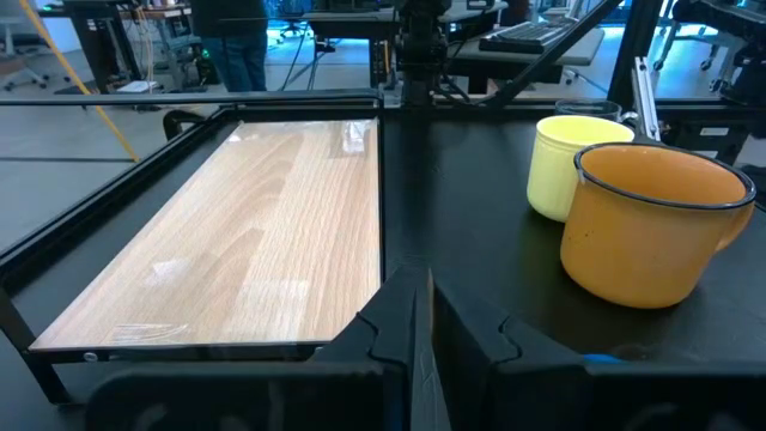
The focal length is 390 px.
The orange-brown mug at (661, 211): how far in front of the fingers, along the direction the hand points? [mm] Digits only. 141
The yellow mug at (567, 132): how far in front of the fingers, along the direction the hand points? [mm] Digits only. 303
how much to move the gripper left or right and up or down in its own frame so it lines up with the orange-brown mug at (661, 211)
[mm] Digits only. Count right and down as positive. [168, 25]
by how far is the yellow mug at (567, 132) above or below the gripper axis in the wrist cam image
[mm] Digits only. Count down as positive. -5
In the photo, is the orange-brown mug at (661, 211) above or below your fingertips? above
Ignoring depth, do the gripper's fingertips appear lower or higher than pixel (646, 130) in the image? lower
